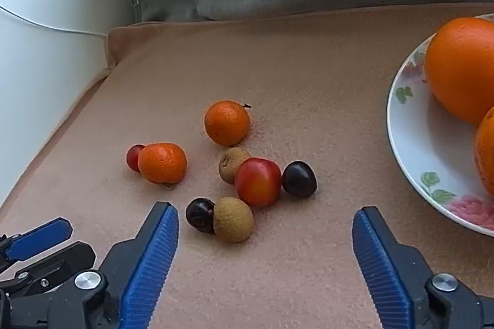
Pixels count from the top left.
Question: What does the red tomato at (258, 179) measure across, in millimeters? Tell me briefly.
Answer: Maybe 30 mm.

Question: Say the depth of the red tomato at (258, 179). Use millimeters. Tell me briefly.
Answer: Looks like 228 mm.

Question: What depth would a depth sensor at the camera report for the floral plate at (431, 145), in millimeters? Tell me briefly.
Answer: Estimated at 198 mm.

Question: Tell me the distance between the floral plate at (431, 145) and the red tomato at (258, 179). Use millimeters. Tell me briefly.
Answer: About 111 mm apart.

